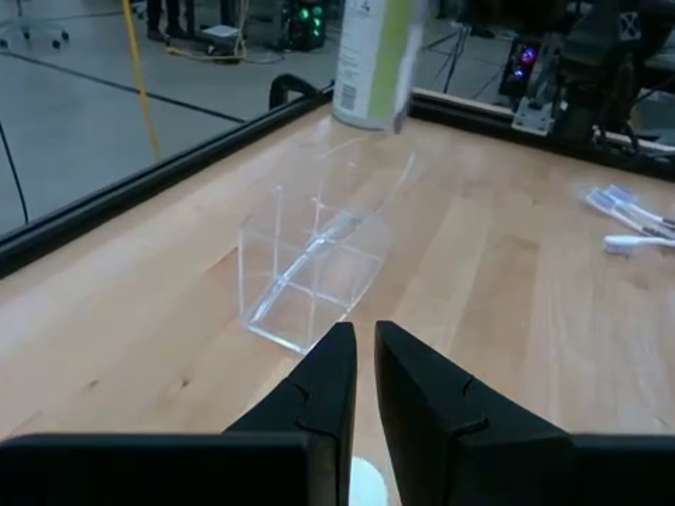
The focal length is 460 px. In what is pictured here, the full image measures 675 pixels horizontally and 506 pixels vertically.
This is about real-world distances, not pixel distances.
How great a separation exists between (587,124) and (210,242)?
0.554m

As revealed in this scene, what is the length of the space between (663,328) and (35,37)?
517.6 centimetres

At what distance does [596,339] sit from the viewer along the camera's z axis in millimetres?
340

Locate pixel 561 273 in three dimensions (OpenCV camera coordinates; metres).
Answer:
(0.197, 0.018, 0.407)

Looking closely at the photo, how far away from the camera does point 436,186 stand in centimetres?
52.4

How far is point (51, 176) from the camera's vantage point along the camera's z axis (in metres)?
2.153

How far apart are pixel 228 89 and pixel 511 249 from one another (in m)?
3.452

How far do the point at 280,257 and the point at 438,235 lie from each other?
0.157 metres

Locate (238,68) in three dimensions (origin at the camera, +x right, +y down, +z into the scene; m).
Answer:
(-0.880, -1.634, 3.991)

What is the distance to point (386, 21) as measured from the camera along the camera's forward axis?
0.574 m

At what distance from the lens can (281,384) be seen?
2.84 inches

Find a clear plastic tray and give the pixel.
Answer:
(310, 267)

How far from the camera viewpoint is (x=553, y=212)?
50.0 centimetres

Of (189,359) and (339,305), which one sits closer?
(189,359)

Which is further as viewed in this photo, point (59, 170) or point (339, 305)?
point (59, 170)

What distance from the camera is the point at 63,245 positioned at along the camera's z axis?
348 millimetres

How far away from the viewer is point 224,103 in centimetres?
323.4

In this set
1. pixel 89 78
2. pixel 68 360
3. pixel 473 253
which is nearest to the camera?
pixel 68 360
